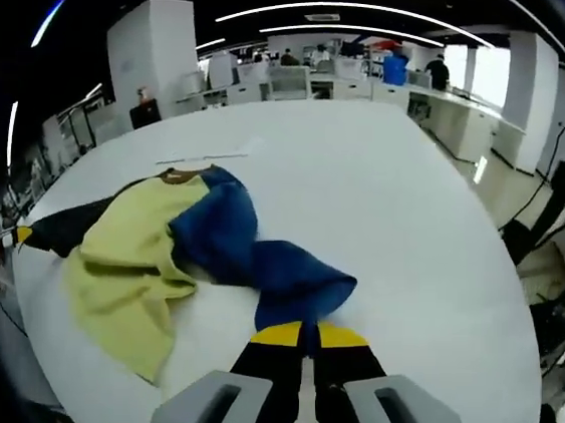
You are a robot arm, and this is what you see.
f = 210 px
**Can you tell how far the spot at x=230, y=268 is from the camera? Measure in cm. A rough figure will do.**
The depth is 20 centimeters.

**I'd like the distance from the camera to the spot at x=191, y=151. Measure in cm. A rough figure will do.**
Maybe 50 centimeters.

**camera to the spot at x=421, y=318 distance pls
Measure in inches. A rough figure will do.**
About 5 inches.

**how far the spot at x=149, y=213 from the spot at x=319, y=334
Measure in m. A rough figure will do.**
It comes to 0.30 meters.

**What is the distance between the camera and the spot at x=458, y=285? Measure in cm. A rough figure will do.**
Estimated at 15 centimeters.

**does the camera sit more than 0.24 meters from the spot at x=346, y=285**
no

